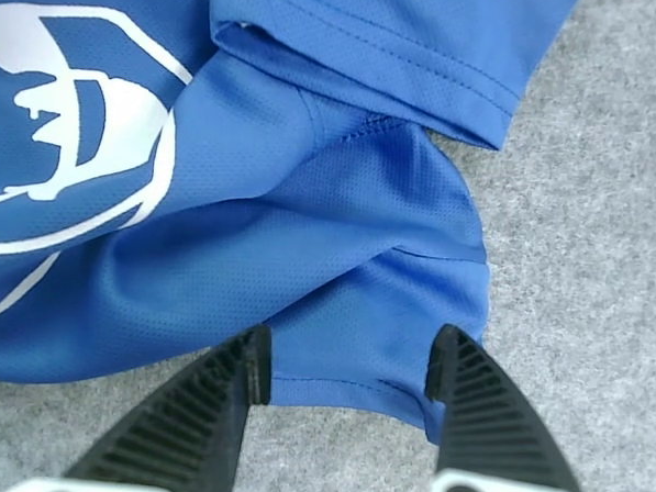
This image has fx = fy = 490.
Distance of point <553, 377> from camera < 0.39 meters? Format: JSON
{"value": true}

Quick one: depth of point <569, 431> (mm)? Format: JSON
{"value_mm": 183}

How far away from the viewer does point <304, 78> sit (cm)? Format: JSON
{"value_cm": 14.5}

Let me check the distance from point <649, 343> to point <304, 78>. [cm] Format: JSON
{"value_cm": 15.7}

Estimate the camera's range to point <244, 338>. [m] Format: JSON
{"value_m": 0.116}

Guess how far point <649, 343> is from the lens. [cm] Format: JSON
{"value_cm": 18.3}

